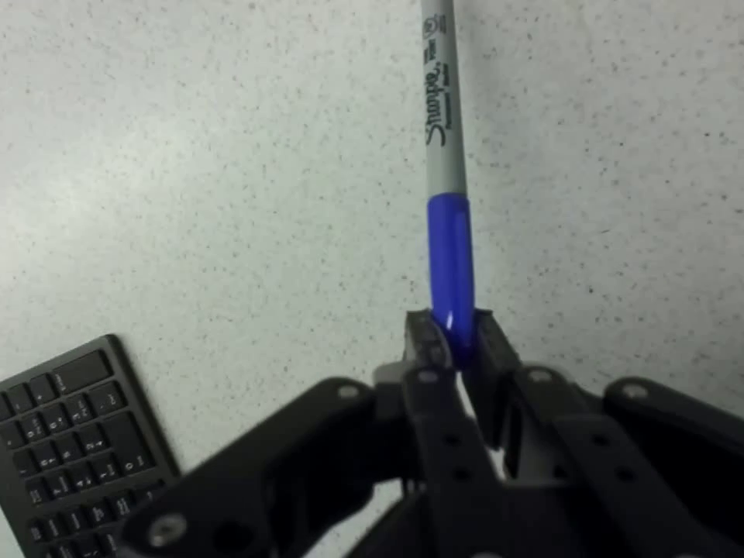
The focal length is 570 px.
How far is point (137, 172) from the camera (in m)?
0.284
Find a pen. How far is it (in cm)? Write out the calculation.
Position in the image: (449, 223)
Opposite edges: (427, 181), (465, 179)
Size in the image = sqrt((465 - 427)**2 + (181 - 179)**2) = 38 px
Real size ~ 1.1 cm
Depth = focal length * real size / size in the image = 570 * 1.1 / 38 = 16.5 cm
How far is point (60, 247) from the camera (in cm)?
31.6
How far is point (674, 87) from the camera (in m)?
0.190
